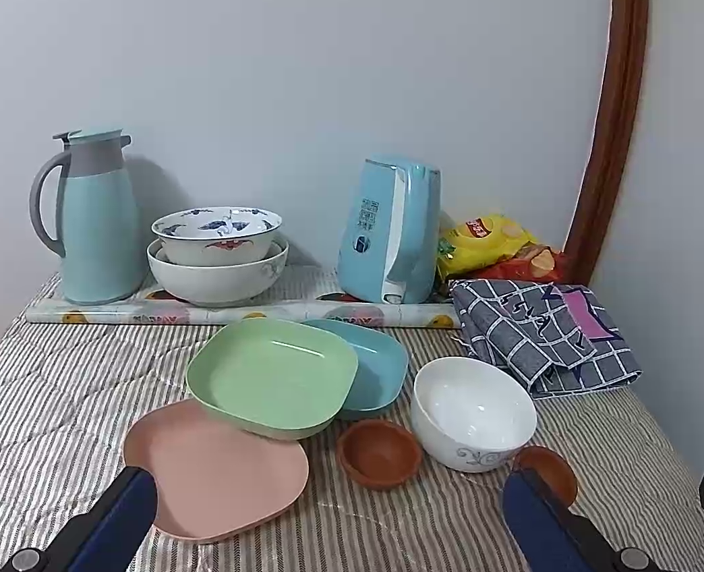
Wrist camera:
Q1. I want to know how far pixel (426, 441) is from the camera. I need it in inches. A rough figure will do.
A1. approx. 13 in

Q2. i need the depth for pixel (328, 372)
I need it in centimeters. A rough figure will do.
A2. approx. 38 cm

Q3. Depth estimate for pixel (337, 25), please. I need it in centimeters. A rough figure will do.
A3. approx. 54 cm

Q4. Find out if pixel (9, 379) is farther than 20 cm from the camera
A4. yes

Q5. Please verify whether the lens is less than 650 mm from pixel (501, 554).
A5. yes

